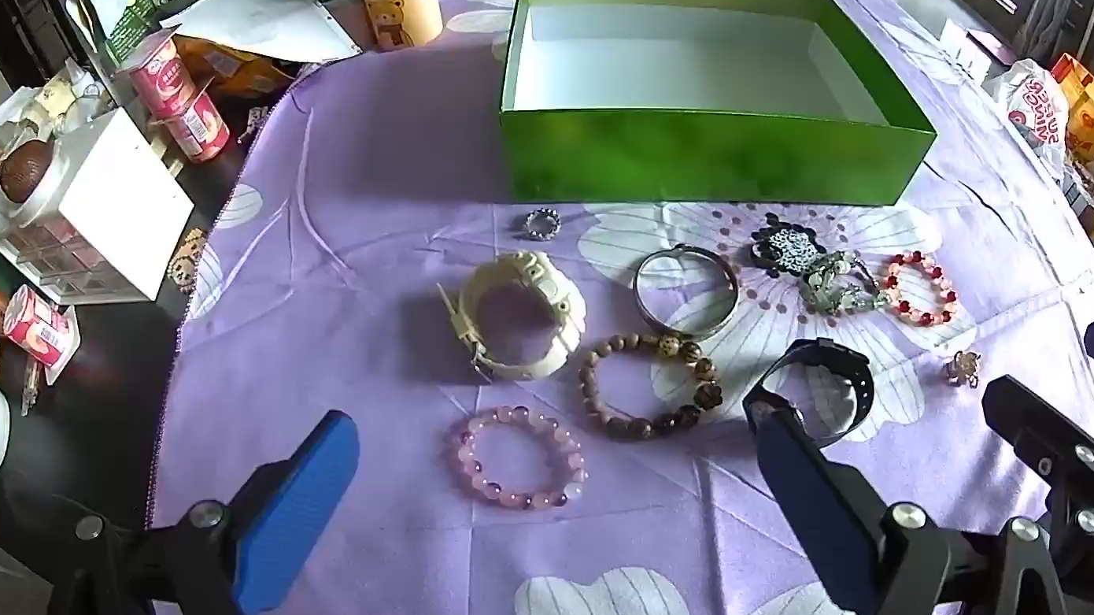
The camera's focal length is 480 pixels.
### Which way does the cream watch seen at <531, 271> slide in the picture if it's pulled toward the black watch seen at <824, 353>, right or left?
Right.

### To crop this photo so the black watch seen at <824, 353> is cut out but the cream watch seen at <531, 271> stays in, which side should be trimmed: right or left?
Right.

